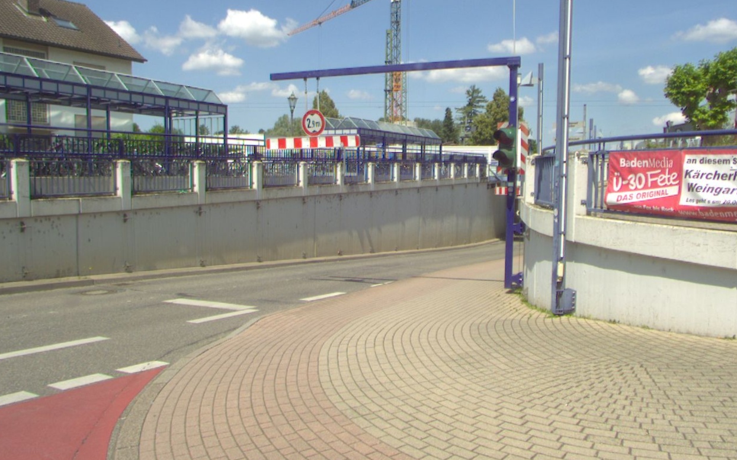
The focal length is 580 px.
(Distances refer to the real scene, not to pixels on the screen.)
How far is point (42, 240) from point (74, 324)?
5.10m

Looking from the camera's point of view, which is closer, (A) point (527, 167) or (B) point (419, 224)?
(A) point (527, 167)

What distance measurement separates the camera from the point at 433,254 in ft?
95.3

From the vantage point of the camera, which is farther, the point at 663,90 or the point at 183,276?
the point at 663,90

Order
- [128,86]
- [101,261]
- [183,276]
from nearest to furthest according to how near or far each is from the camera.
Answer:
[101,261], [183,276], [128,86]

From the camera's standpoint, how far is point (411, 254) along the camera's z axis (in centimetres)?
2849

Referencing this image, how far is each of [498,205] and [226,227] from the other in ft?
100.0

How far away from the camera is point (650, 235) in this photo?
6473 millimetres

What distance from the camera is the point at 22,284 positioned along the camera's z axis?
11781 mm

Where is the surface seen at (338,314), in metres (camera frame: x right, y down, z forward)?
(-0.46, 1.25, 9.00)

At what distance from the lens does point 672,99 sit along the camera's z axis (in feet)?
83.2

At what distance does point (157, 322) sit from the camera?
874 cm

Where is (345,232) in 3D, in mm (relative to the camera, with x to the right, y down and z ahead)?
(-948, 92, 23813)

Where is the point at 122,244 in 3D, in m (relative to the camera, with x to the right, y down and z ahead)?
(-6.11, 0.33, 14.38)

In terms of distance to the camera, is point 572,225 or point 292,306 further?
point 292,306

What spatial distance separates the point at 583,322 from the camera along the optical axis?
740cm

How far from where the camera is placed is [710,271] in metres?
5.95

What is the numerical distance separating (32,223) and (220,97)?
10007mm

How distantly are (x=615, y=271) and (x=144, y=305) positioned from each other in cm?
780

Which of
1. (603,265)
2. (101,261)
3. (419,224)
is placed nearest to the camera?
(603,265)

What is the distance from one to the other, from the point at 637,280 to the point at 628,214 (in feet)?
2.47

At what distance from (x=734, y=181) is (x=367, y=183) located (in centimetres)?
2009

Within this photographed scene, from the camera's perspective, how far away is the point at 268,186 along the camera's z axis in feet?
64.4
